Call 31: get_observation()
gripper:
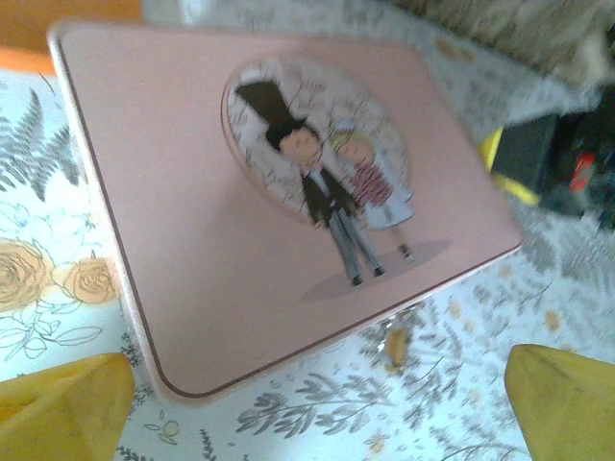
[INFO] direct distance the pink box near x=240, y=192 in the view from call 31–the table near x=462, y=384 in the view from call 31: 233 mm
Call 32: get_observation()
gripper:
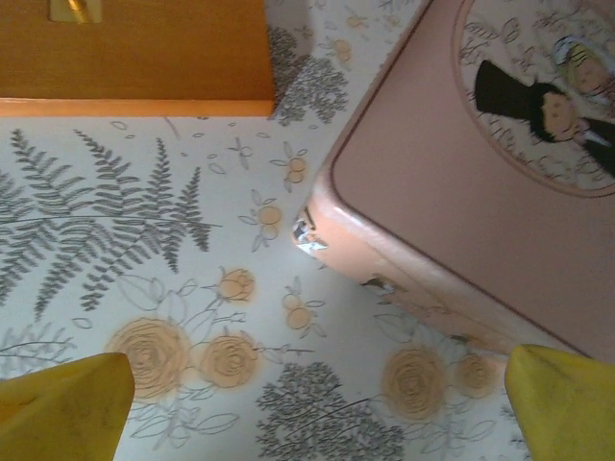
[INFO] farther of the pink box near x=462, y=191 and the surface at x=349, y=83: the surface at x=349, y=83
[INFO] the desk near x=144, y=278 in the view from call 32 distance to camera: 197 mm
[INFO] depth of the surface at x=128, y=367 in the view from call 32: 92 mm
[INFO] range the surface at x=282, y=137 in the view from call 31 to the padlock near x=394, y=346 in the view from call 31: 174 mm
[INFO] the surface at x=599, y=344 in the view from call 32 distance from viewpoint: 149 mm
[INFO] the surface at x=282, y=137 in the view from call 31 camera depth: 195 mm
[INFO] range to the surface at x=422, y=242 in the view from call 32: 142 mm
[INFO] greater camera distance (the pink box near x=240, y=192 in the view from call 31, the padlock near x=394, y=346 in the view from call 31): the padlock
